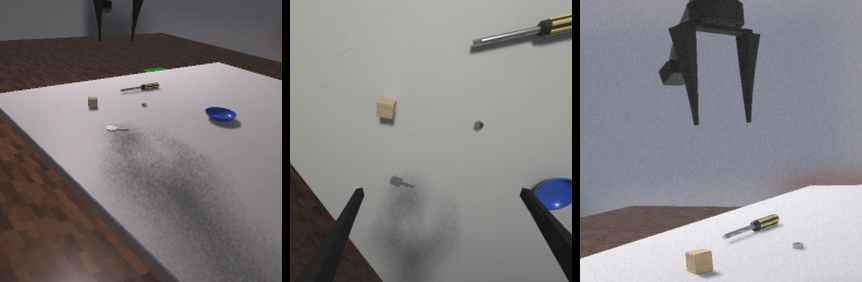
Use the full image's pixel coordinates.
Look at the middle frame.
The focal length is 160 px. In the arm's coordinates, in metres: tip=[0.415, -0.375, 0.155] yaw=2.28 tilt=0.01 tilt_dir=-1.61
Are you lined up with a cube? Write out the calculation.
Cube: pixel (386, 108)
Going straight down, the gripper lands at: (431, 99)
Gap right in the picture ≈ -0.065 m
Gap up in the picture ≈ -0.007 m
Picture right, in the arm's axes = (cos(yaw), sin(yaw)) = (cos(2.28), sin(2.28)) = (-0.651, 0.759)
Picture up, in the arm's axes = (-sin(yaw), cos(yaw)) = (-0.759, -0.651)
Move = gap right · picture right + gap up · picture up = -0.065 · (-0.651, 0.759) + (-0.007) · (-0.759, -0.651) = (0.048, -0.045) m
New position = tip + move = (0.415, -0.375) + (0.048, -0.045) = (0.463, -0.420) m
Length of the move = √(0.048² + (-0.045)²) = 0.066 m
Lined up (within 0.02 m)? 0.066 ≥ 0.02, so no
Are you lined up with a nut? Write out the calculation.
Nut: pixel (480, 126)
Going straight down, the gripper lands at: (431, 99)
Gap right in the picture ≈ 0.081 m
Gap up in the picture ≈ -0.046 m
Picture right, in the arm's axes = (cos(yaw), sin(yaw)) = (cos(2.28), sin(2.28)) = (-0.651, 0.759)
Picture up, in the arm's axes = (-sin(yaw), cos(yaw)) = (-0.759, -0.651)
Move = gap right · picture right + gap up · picture up = 0.081 · (-0.651, 0.759) + (-0.046) · (-0.759, -0.651) = (-0.018, 0.091) m
New position = tip + move = (0.415, -0.375) + (-0.018, 0.091) = (0.397, -0.284) m
Length of the move = √((-0.018)² + 0.091²) = 0.093 m
Lined up (within 0.02 m)? 0.093 ≥ 0.02, so no
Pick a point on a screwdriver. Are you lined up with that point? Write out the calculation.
Screwdriver: pixel (553, 25)
Going straight down, the gripper lands at: (431, 99)
Gap right in the picture ≈ 0.140 m
Gap up in the picture ≈ 0.095 m
Picture right, in the arm's axes = (cos(yaw), sin(yaw)) = (cos(2.28), sin(2.28)) = (-0.651, 0.759)
Picture up, in the arm's axes = (-sin(yaw), cos(yaw)) = (-0.759, -0.651)
Move = gap right · picture right + gap up · picture up = 0.140 · (-0.651, 0.759) + 0.095 · (-0.759, -0.651) = (-0.163, 0.044) m
New position = tip + move = (0.415, -0.375) + (-0.163, 0.044) = (0.252, -0.331) m
Length of the move = √((-0.163)² + 0.044²) = 0.169 m
Lined up (within 0.02 m)? 0.169 ≥ 0.02, so no
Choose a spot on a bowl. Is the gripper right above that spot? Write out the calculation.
Bowl: pixel (557, 192)
Going straight down, the gripper lands at: (431, 99)
Gap right in the picture ≈ 0.261 m
Gap up in the picture ≈ -0.195 m
Picture right, in the arm's axes = (cos(yaw), sin(yaw)) = (cos(2.28), sin(2.28)) = (-0.651, 0.759)
Picture up, in the arm's axes = (-sin(yaw), cos(yaw)) = (-0.759, -0.651)
Move = gap right · picture right + gap up · picture up = 0.261 · (-0.651, 0.759) + (-0.195) · (-0.759, -0.651) = (-0.022, 0.325) m
New position = tip + move = (0.415, -0.375) + (-0.022, 0.325) = (0.393, -0.050) m
Length of the move = √((-0.022)² + 0.325²) = 0.326 m
Lined up (within 0.02 m)? 0.326 ≥ 0.02, so no
